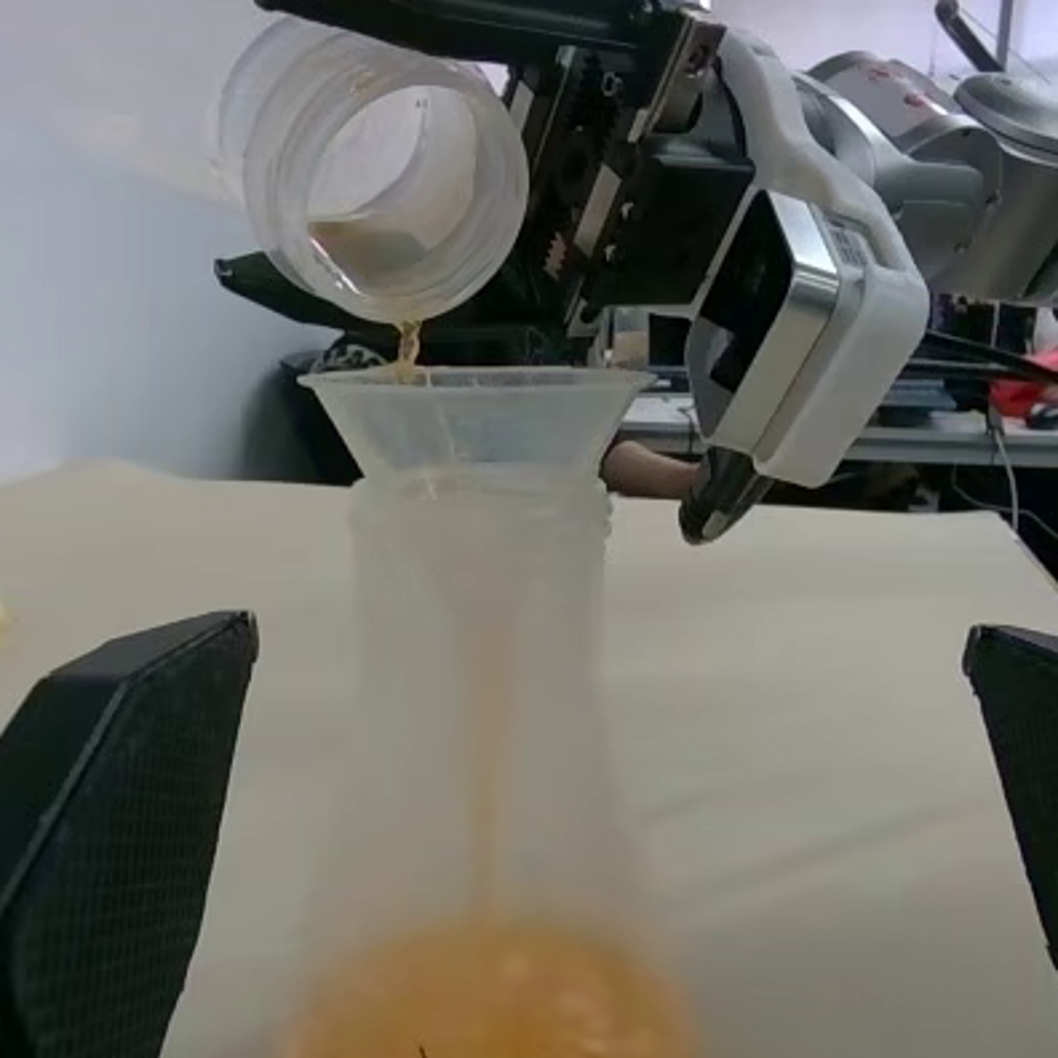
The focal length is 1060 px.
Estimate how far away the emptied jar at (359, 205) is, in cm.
18.6
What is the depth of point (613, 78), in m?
0.203
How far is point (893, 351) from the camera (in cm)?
18.0
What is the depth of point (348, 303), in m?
0.202
